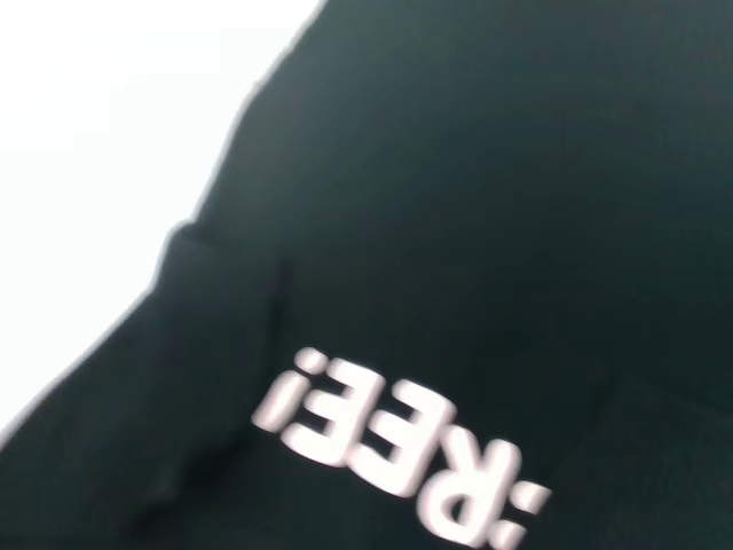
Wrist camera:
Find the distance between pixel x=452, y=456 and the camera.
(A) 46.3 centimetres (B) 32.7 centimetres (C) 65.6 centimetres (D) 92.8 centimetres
B
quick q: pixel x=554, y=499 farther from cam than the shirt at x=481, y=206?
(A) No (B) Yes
A
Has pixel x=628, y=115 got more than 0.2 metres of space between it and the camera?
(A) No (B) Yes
B
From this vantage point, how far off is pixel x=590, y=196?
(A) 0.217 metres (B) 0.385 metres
B
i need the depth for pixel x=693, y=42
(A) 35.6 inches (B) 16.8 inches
B
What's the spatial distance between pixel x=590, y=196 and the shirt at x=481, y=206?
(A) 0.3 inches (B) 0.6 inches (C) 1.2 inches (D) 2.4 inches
D
